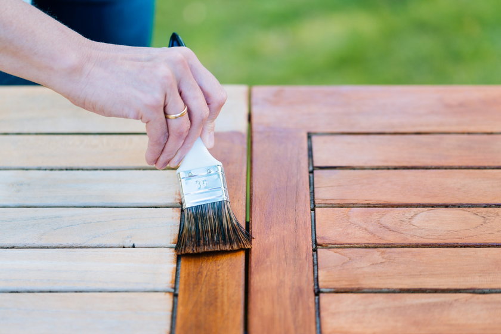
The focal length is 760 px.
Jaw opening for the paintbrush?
A grasp on the paintbrush requires a jaw opening of about 0.036 metres.

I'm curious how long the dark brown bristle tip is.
Based on the photo, the length of the dark brown bristle tip is estimated at 0.054 metres.

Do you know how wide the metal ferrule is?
The width of the metal ferrule is 0.037 metres.

